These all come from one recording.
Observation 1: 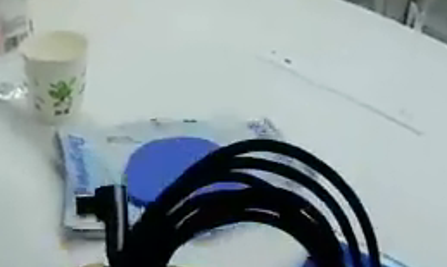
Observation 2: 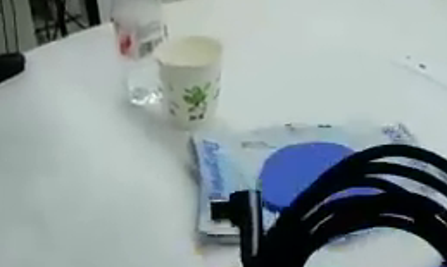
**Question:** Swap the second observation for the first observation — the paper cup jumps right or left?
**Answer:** Left

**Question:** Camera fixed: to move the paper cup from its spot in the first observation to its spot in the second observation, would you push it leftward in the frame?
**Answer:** No

